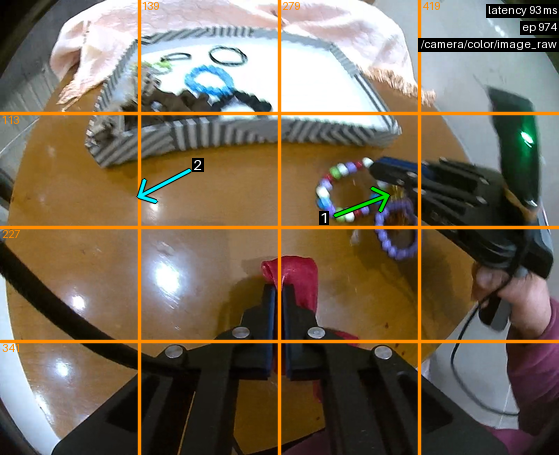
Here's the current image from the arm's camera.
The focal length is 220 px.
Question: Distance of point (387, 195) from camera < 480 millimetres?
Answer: yes

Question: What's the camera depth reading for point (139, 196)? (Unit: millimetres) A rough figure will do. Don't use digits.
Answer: one hundred fifty millimetres

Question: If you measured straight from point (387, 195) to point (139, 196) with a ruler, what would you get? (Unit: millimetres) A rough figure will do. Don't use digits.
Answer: two hundred forty-five millimetres

